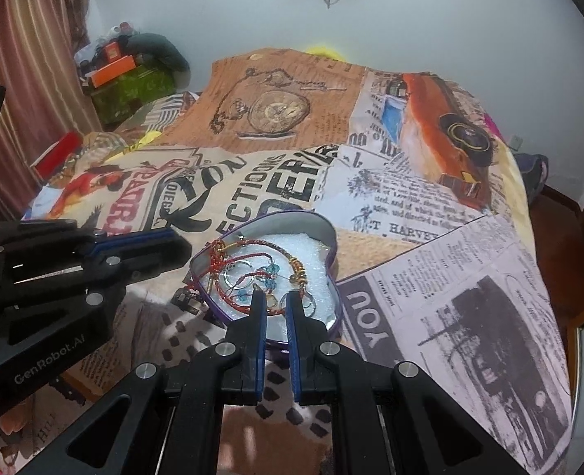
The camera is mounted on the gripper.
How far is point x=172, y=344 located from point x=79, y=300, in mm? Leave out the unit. 94
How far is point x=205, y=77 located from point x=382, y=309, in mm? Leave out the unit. 1736
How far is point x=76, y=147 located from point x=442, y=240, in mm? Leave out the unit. 1230
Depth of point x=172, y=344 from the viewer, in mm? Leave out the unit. 144
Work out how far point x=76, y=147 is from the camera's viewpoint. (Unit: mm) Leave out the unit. 735
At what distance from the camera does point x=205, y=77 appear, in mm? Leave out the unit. 1360
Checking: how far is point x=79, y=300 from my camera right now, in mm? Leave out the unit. 64
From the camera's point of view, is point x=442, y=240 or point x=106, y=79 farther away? point x=106, y=79
